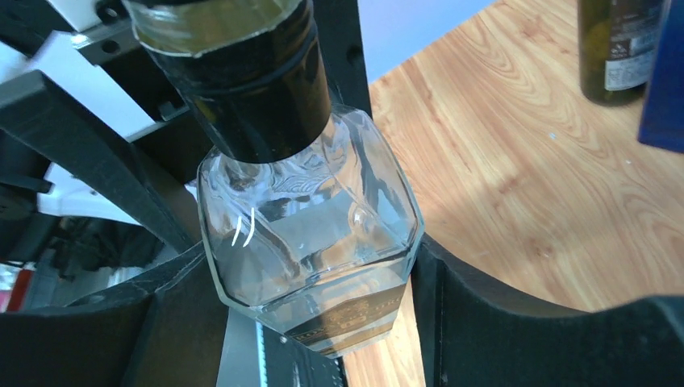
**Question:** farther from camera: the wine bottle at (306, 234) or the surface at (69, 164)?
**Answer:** The more distant is the surface at (69, 164).

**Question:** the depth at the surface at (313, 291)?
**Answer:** 9.6 centimetres.

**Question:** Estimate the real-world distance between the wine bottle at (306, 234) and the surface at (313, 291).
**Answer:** Roughly 1.7 centimetres in a straight line.

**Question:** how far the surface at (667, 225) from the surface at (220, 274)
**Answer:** Approximately 42.2 centimetres.

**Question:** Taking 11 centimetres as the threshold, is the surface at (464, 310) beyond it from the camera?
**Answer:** no

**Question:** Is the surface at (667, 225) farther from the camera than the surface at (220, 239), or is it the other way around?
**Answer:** The surface at (667, 225) lies farther out.

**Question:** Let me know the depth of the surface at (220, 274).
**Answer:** Looks like 9.7 centimetres.

